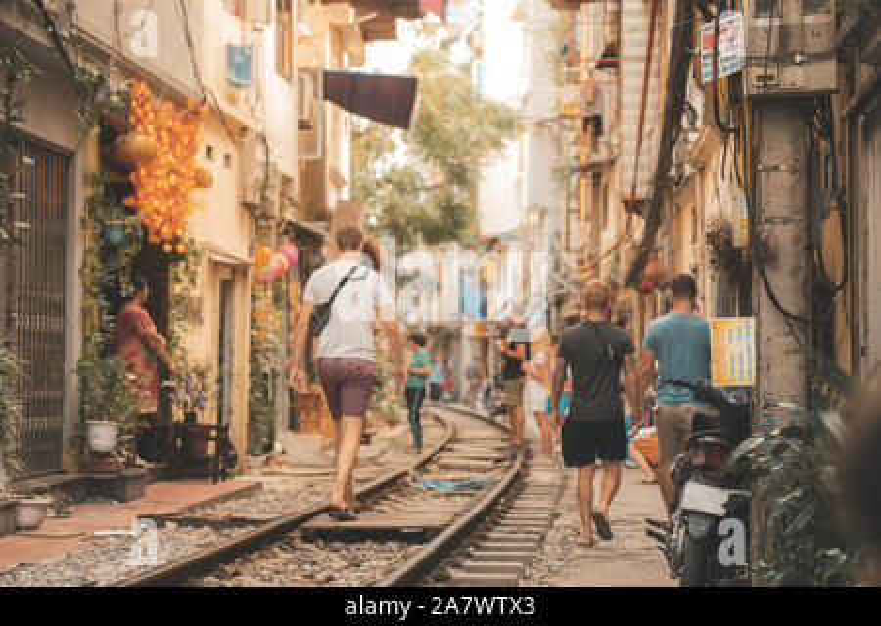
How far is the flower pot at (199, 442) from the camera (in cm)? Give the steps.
Edges: (197, 423), (197, 458)
Physical span ≈ 36.2 cm
Span in the image = 458 − 423 = 35 px
Focal length ≈ 1260 px
Distance = focal length × physical span ÷ span in the image = 1260 × 36.2 ÷ 35 = 1303.2 cm
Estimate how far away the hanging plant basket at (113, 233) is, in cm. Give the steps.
Edges: (115, 219), (115, 246)
Physical span ≈ 25.3 cm
Span in the image = 246 − 219 = 27 px
Distance = focal length × physical span ÷ span in the image = 1260 × 25.3 ÷ 27 = 1180.7 cm
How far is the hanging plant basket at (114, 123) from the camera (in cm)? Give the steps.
Edges: (100, 123), (128, 123)
Physical span ≈ 26.8 cm
Span in the image = 128 − 100 = 28 px
Distance = focal length × physical span ÷ span in the image = 1260 × 26.8 ÷ 28 = 1206.0 cm
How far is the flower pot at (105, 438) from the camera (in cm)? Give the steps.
Edges: (86, 436), (118, 436)
Physical span ≈ 28.4 cm
Span in the image = 118 − 86 = 32 px
Distance = focal length × physical span ÷ span in the image = 1260 × 28.4 ÷ 32 = 1118.2 cm
